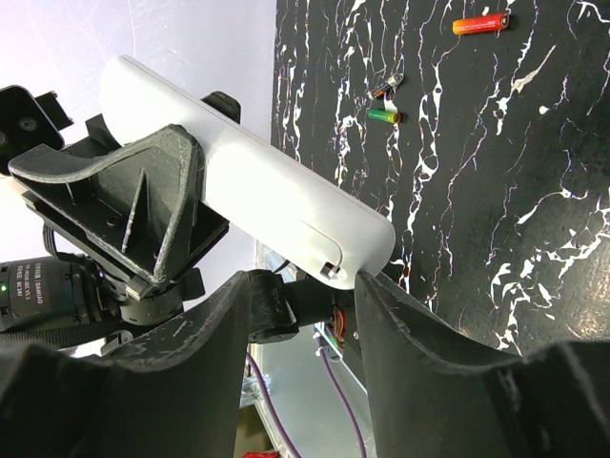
Input: Give me the depth of pixel (533, 289).
(A) 0.935 m
(B) 0.144 m
(C) 0.501 m
(D) 0.268 m
Output: (D) 0.268 m
Input: Give me the depth of pixel (443, 404).
(A) 0.038 m
(B) 0.055 m
(C) 0.081 m
Output: (B) 0.055 m
Input: Give me the depth of pixel (75, 289).
(A) 0.530 m
(B) 0.244 m
(C) 1.149 m
Output: (B) 0.244 m
Input: Give me the depth of pixel (569, 130).
(A) 1.570 m
(B) 0.441 m
(C) 0.234 m
(D) 0.833 m
Output: (C) 0.234 m
Input: Give me the depth of pixel (465, 35).
(A) 0.136 m
(B) 0.292 m
(C) 0.064 m
Output: (B) 0.292 m
